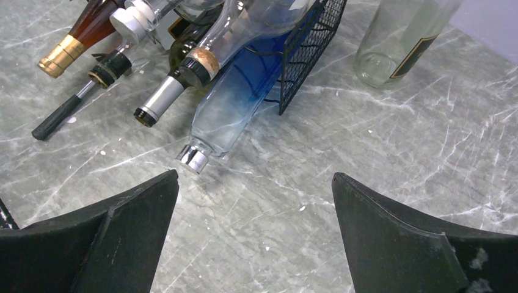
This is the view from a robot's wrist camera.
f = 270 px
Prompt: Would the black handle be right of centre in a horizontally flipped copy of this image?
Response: yes

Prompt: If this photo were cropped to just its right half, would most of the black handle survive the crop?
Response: no

